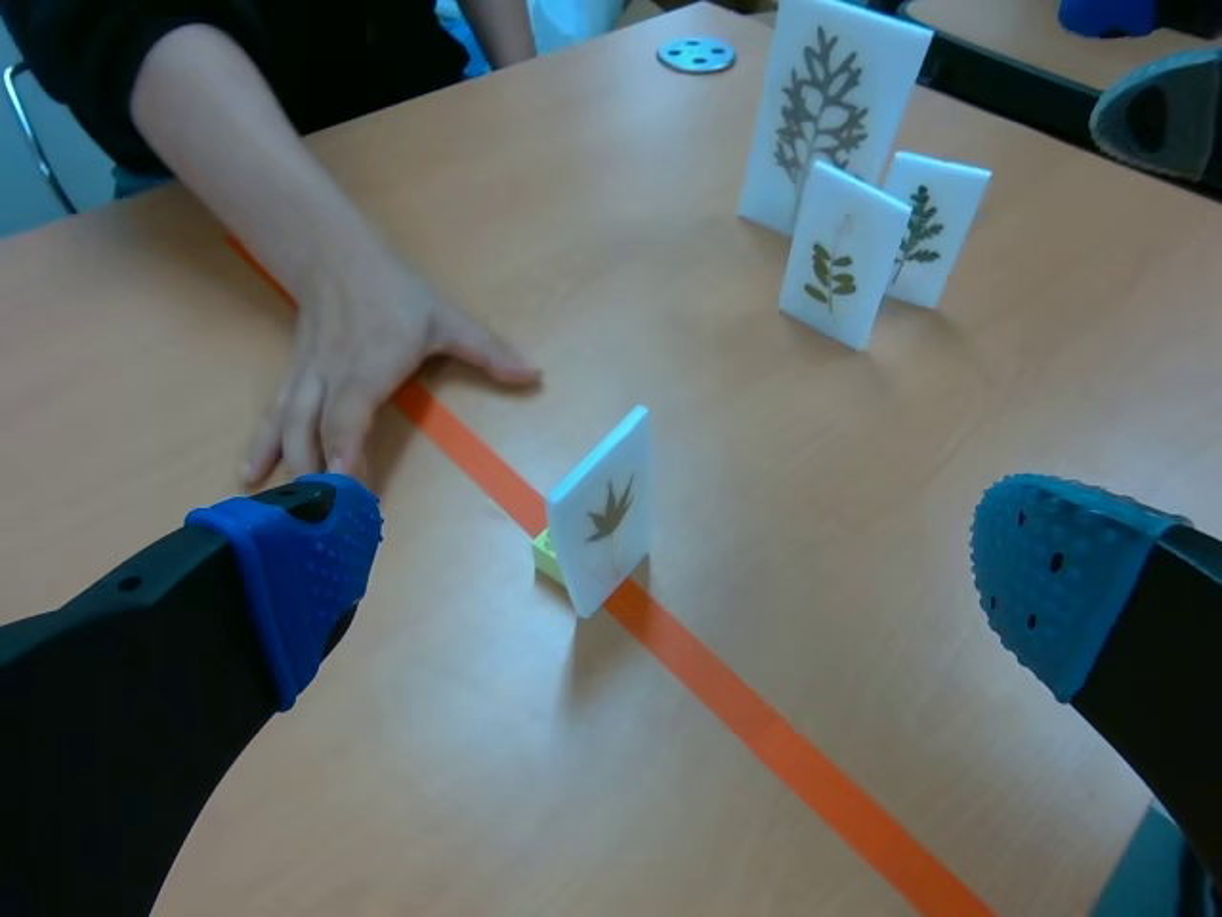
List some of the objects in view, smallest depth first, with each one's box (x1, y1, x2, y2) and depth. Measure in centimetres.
- orange tape strip: [393, 380, 993, 917], 30.0 cm
- white card with leaf: [548, 407, 653, 617], 30.4 cm
- yellow-green block: [533, 529, 565, 586], 34.4 cm
- white card with leaf: [781, 162, 911, 350], 42.1 cm
- white card with leaf: [886, 153, 991, 308], 43.9 cm
- white card with leaf: [739, 0, 932, 235], 45.1 cm
- blue round disc: [657, 36, 737, 75], 72.7 cm

